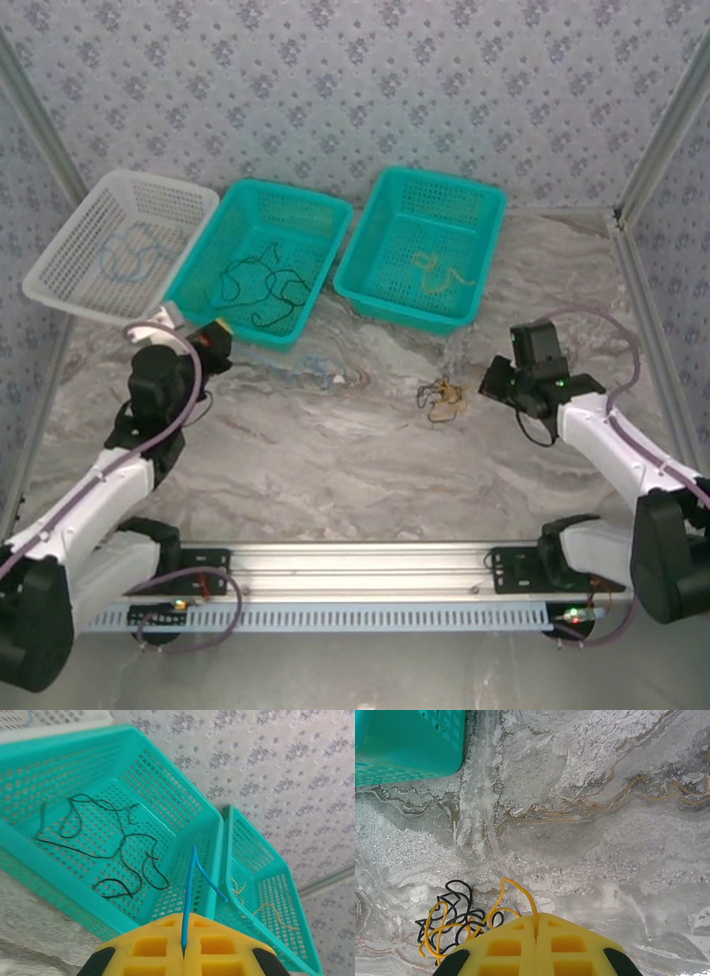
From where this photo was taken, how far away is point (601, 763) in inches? 6.1 in
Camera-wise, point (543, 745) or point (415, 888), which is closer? point (543, 745)
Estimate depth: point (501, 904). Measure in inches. 6.8 in
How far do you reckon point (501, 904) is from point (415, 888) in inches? 3.6 in
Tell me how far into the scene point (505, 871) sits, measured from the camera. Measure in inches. 6.9 in
